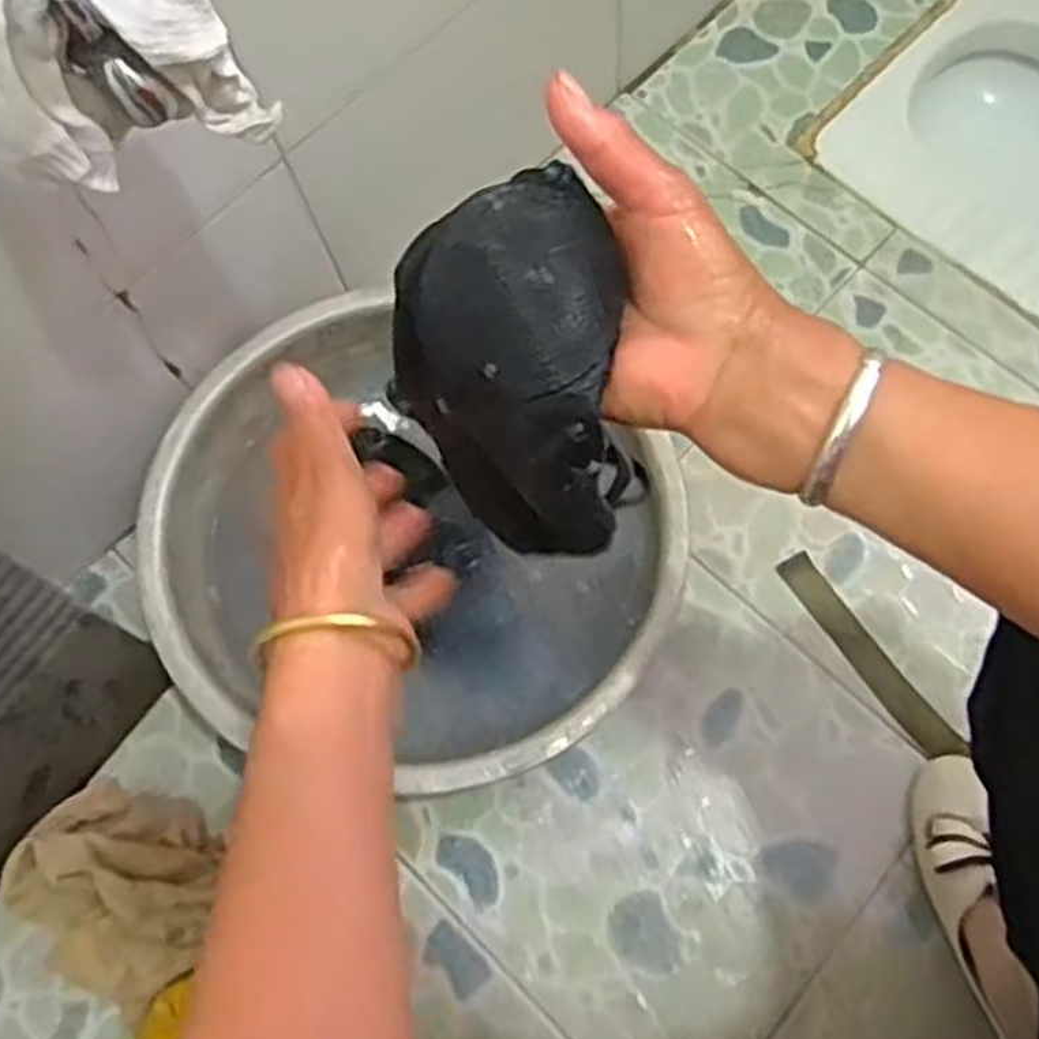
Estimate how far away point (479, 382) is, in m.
0.353
